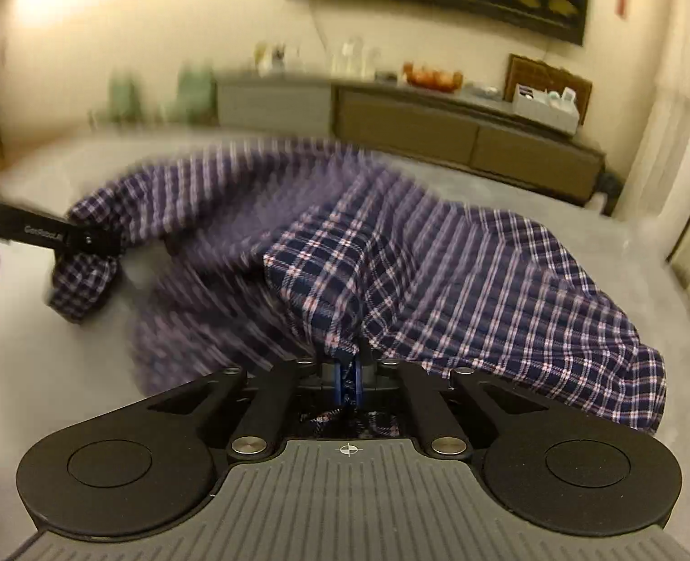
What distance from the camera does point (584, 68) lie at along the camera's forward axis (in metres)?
1.03

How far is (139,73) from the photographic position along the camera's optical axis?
1.68 metres

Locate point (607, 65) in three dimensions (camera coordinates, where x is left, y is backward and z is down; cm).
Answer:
(-121.1, -96.1, -99.9)

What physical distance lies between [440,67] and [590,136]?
2.661ft

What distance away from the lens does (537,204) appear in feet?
1.49

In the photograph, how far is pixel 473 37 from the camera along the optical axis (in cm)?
115.3

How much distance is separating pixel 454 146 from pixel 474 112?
0.16 meters

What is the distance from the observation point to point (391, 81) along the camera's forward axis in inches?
50.16

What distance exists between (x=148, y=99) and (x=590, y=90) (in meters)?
2.61

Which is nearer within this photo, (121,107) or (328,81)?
(328,81)

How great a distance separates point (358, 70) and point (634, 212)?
54.45 inches

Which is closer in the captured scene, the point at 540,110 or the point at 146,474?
the point at 146,474

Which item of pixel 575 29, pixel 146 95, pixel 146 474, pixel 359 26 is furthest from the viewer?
pixel 146 95

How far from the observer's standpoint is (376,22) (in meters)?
1.24

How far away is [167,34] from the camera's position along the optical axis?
1.47 m

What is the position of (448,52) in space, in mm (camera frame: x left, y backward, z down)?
(-465, -1238, -1039)

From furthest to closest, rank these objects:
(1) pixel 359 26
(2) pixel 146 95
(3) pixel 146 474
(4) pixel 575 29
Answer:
(2) pixel 146 95, (1) pixel 359 26, (4) pixel 575 29, (3) pixel 146 474

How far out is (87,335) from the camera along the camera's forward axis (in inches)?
8.74

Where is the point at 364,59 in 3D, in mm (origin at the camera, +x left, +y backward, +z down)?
(-78, -1226, -944)

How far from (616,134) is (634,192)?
33.2 cm

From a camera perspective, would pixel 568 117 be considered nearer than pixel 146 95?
Yes

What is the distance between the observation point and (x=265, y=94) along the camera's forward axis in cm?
131.0

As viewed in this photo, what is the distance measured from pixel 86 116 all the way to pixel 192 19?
4.745 feet
